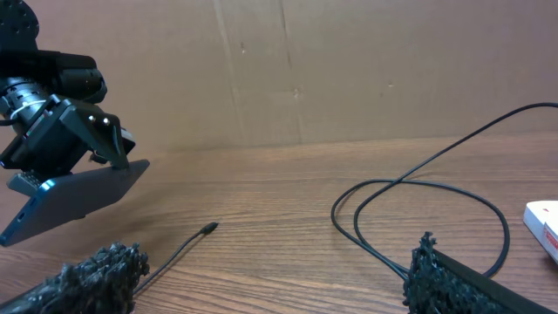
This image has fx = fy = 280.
The camera is separated from point (355, 252) by 33.7 centimetres.
From the viewpoint of this photo, point (188, 77) is 67.0 centimetres away.
Along the camera's viewing axis, point (132, 108) is 75.8 centimetres out.
